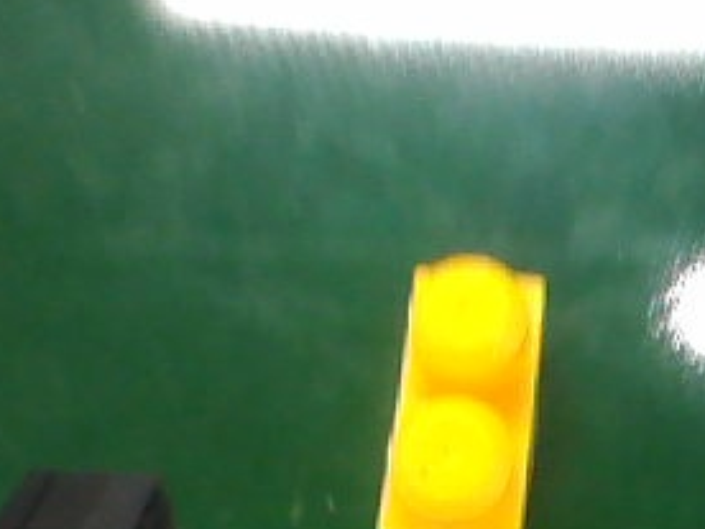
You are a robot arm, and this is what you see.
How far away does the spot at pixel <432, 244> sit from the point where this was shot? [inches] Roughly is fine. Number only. 14
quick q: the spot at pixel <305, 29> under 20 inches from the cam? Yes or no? yes
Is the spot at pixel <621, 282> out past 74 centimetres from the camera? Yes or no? no
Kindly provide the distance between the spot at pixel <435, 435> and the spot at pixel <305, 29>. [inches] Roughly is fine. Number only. 6
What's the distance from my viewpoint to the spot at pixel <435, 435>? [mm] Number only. 270
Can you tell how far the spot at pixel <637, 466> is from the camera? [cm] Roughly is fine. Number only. 31
